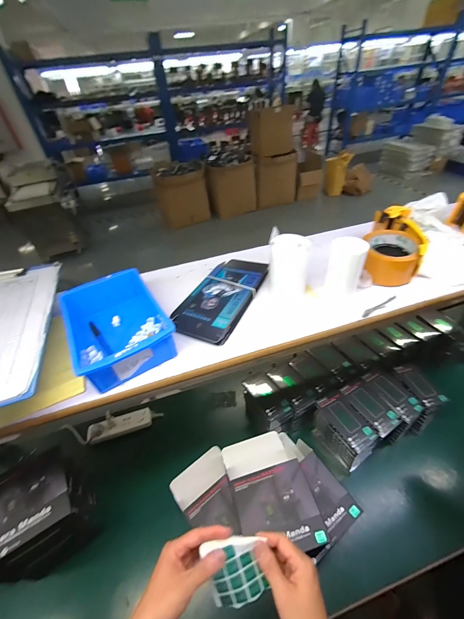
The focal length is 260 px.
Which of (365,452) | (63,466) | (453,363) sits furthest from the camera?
(453,363)

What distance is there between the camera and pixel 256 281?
1.672 feet

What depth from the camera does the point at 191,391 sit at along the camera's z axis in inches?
34.06

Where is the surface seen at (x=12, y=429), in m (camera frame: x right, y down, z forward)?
(-0.296, 0.162, 0.356)

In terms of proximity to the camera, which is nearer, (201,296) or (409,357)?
(201,296)

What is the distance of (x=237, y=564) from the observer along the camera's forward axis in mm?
353

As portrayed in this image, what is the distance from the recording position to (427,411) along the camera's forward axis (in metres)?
0.69

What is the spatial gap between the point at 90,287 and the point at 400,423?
774 millimetres

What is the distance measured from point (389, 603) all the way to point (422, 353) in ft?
3.24

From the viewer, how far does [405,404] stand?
26.82 inches

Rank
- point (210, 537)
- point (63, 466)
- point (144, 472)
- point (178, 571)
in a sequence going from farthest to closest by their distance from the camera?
1. point (144, 472)
2. point (63, 466)
3. point (210, 537)
4. point (178, 571)

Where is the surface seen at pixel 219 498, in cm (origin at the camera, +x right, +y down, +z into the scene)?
(-2.8, 44.4, 62.0)

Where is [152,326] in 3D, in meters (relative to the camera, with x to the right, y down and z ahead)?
(-0.137, 0.029, 0.453)

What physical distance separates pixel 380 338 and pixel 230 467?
0.60 metres

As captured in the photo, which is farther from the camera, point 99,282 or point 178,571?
point 99,282

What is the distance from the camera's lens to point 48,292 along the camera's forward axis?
0.45 meters

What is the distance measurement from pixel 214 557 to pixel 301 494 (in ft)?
0.95

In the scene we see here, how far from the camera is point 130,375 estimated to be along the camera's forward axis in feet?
1.25

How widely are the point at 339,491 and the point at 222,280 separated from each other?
55.4cm

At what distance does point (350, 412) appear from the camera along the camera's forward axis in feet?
2.23

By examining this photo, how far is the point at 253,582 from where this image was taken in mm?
354

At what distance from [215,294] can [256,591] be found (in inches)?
16.99

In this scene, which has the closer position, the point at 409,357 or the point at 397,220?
the point at 397,220
